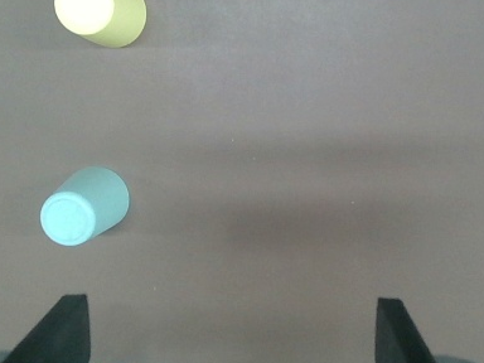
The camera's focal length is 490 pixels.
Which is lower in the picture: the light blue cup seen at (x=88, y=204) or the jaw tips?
the jaw tips
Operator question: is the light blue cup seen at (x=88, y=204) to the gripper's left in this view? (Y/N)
Y
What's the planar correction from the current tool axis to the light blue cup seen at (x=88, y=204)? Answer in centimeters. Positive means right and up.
[-16.6, -4.9]
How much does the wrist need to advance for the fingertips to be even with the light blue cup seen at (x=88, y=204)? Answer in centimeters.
31.5
